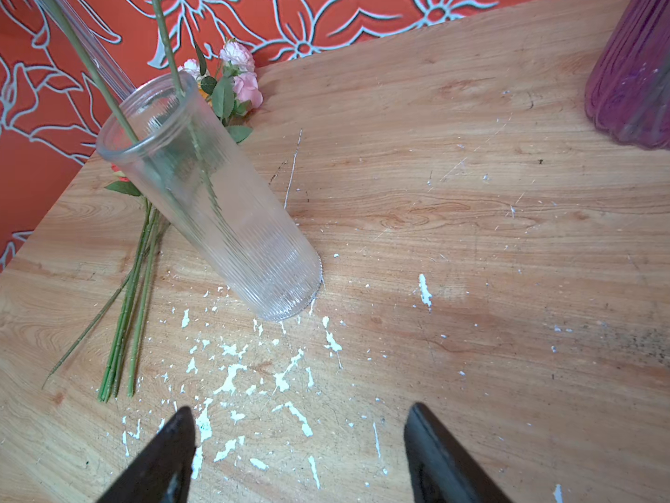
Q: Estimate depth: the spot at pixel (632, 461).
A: 7.8in
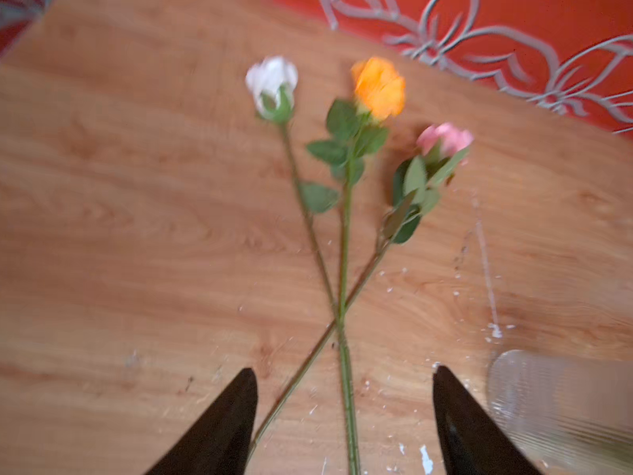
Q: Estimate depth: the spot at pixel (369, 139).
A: 12.3in
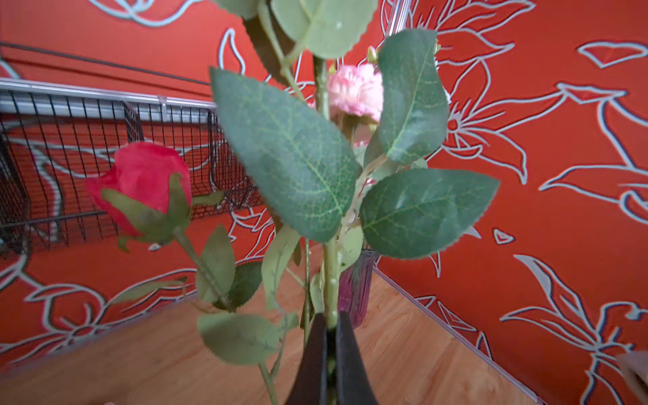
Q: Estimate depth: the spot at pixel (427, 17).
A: 23.3in
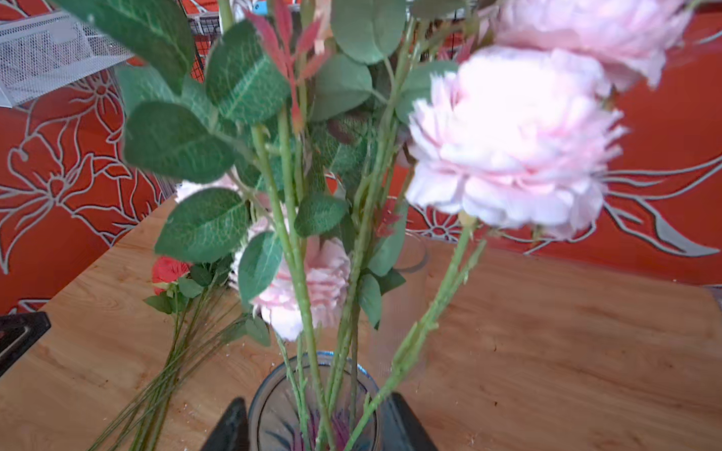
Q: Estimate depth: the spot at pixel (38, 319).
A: 10.0in
